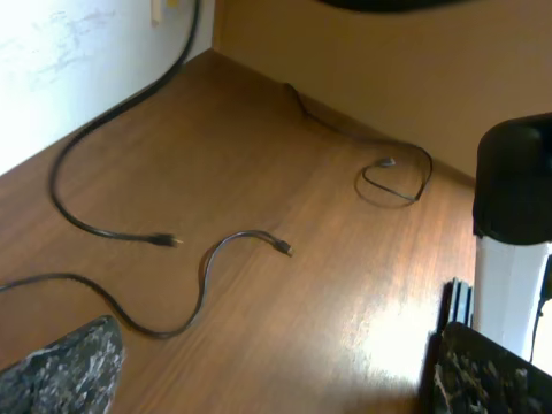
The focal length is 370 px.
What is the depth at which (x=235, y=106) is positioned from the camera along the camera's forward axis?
2.869 feet

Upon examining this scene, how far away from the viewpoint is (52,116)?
2.132 feet

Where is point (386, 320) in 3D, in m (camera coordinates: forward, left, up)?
(0.597, -0.180, -0.183)

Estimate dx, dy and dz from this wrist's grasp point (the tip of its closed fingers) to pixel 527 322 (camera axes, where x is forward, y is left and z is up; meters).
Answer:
(0.278, -0.257, -0.085)

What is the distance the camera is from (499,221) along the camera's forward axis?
28.9 cm

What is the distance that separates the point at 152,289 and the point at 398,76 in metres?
0.680

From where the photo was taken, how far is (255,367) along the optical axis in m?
0.505

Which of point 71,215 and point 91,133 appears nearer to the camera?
point 71,215

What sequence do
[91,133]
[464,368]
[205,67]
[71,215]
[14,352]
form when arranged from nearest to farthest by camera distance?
[464,368]
[14,352]
[71,215]
[91,133]
[205,67]

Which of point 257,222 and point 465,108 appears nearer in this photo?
point 257,222

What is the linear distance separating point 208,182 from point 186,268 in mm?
189

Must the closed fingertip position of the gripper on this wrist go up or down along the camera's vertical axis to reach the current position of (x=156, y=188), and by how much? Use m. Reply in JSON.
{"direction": "up", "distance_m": 0.067}

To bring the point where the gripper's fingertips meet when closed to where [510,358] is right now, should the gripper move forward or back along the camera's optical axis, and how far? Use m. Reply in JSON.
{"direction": "back", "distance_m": 0.024}

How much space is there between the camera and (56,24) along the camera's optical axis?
1.877ft

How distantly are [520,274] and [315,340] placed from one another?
303 mm

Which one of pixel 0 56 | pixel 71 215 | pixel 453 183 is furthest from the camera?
pixel 453 183

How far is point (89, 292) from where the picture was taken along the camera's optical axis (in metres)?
0.524

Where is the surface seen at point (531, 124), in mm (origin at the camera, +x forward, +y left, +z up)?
(293, -207, 67)

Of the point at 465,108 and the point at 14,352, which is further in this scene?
the point at 465,108

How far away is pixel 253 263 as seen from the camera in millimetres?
611

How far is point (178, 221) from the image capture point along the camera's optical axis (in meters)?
0.631

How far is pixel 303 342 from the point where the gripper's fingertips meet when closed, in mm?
479

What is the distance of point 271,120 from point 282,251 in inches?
14.21

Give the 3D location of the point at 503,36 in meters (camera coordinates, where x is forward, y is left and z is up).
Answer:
(0.693, -0.434, 0.326)

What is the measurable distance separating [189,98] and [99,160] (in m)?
0.268

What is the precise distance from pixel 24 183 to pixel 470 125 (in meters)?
0.887

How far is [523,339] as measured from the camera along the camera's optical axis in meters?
0.389
